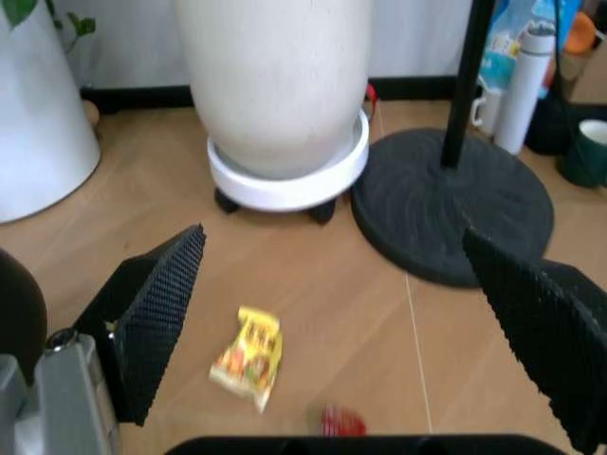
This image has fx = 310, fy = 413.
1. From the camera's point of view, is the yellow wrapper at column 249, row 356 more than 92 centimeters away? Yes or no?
no
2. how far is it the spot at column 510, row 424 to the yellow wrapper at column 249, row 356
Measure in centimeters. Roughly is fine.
Approximately 39 centimeters.
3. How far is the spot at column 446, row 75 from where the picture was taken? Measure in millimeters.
Its depth is about 1002 millimeters.
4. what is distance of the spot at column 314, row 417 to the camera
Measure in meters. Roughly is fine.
It's about 0.45 meters away.
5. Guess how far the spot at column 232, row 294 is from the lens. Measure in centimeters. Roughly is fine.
The camera is 60 centimeters from the spot at column 232, row 294.
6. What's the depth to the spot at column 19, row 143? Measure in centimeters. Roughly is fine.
That's 73 centimeters.
